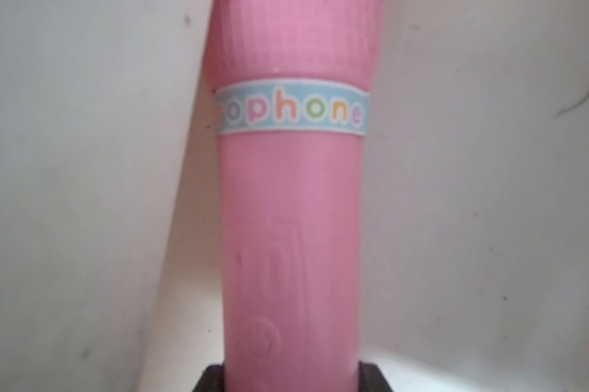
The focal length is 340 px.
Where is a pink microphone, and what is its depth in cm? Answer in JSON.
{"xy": [291, 207], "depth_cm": 7.1}
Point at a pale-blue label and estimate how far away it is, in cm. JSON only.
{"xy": [291, 109], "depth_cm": 6.9}
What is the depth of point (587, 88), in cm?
10.6
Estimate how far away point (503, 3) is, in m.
0.111
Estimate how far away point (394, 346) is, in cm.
12.7
